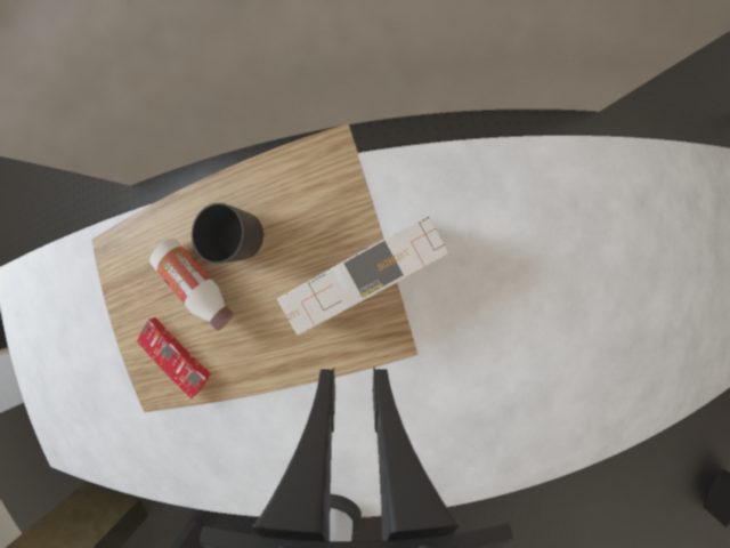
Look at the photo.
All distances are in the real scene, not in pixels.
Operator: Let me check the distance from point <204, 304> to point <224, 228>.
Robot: About 95 mm.
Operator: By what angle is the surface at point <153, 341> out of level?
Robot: About 0 degrees.
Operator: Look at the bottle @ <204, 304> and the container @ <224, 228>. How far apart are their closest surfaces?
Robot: About 30 mm.
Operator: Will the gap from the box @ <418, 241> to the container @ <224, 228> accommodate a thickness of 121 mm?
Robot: No.
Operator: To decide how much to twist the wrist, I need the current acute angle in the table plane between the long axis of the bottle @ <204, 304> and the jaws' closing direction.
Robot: About 44 degrees.
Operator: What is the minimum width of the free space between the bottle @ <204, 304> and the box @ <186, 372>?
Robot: About 66 mm.
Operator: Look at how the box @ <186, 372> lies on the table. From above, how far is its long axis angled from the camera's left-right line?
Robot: About 40 degrees.
